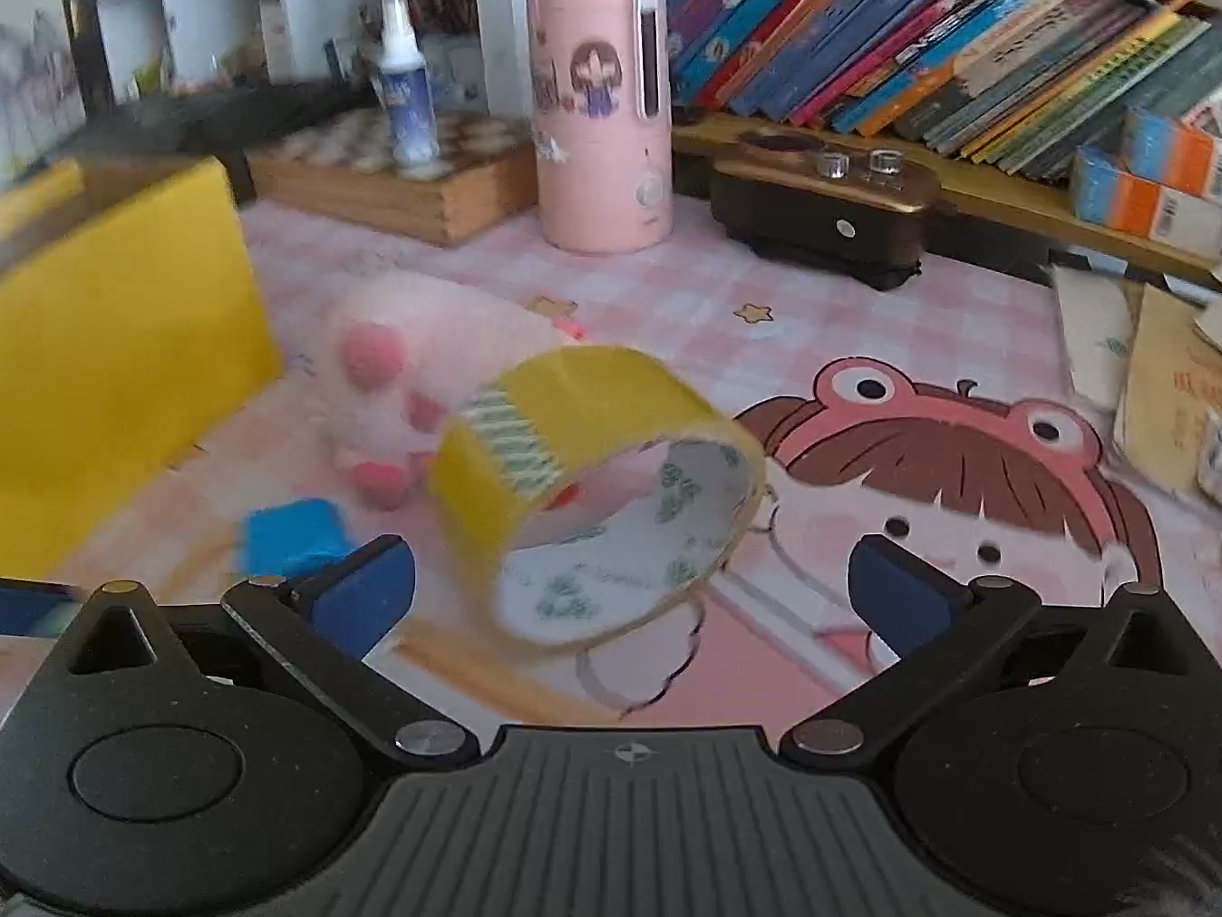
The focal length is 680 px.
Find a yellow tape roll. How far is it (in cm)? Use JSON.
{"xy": [569, 409], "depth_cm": 16.2}
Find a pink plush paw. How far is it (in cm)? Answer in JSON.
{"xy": [373, 356], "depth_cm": 20.3}
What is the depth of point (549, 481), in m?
0.15
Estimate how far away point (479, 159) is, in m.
0.43
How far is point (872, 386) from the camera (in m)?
0.29
